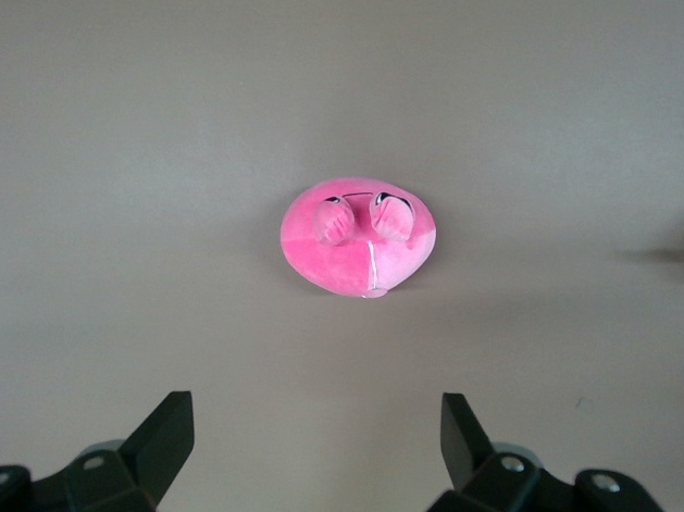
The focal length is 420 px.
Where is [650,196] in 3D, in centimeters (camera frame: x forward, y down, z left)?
(58.3, -8.4, -43.2)

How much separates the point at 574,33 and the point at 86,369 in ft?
2.785

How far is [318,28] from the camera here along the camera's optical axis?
569 millimetres

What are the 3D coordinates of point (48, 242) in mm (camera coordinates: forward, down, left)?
(616, -19, 432)

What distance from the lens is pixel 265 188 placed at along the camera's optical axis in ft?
1.960

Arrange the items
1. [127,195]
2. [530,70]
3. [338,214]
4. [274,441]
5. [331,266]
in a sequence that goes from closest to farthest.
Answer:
1. [338,214]
2. [331,266]
3. [530,70]
4. [127,195]
5. [274,441]

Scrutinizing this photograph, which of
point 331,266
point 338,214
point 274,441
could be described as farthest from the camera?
point 274,441

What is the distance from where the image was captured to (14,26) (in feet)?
1.904

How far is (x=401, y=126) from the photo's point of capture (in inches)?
22.89

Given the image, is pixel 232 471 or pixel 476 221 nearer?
pixel 476 221

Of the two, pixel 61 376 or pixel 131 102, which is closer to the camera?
pixel 131 102

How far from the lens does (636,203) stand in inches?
23.01

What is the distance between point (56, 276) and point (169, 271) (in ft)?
0.564

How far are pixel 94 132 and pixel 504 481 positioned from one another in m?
0.669

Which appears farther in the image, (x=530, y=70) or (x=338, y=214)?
(x=530, y=70)

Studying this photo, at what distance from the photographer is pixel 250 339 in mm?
625

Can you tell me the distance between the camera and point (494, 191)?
58.9 centimetres

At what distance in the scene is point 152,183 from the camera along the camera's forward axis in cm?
60.1

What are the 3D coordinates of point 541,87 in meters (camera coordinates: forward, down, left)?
(0.570, -0.229, -0.271)

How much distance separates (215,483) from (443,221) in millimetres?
534

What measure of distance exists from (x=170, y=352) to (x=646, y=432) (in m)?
0.726

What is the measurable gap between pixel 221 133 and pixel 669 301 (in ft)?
2.242

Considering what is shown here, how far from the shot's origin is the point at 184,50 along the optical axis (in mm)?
577
